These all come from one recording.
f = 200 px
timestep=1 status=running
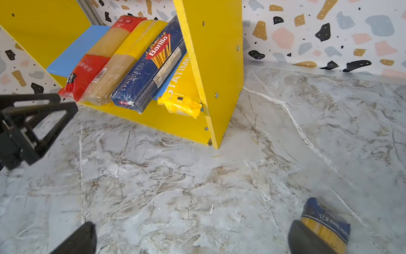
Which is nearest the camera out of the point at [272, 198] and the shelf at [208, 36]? The shelf at [208, 36]
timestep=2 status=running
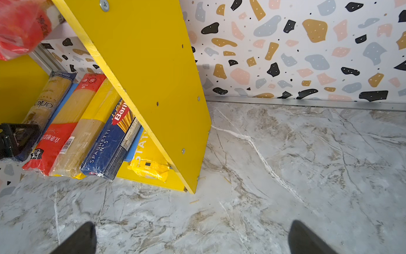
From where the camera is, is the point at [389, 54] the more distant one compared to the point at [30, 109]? No
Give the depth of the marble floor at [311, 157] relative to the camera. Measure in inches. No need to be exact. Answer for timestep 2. Approx. 19 inches
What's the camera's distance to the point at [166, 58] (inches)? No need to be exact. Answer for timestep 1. Approx. 15 inches
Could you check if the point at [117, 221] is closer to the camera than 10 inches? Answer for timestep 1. No
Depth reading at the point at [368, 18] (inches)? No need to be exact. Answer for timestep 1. Approx. 17 inches
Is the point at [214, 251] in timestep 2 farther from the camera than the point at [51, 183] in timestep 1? No
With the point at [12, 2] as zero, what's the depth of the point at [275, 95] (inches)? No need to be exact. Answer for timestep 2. Approx. 19 inches
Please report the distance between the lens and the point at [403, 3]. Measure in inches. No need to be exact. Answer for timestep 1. Approx. 15 inches
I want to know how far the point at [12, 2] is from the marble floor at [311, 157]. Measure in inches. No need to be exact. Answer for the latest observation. Approx. 21 inches
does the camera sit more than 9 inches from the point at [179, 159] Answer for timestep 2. Yes
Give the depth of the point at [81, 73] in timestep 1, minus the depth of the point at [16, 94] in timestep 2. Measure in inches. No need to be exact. -4 inches
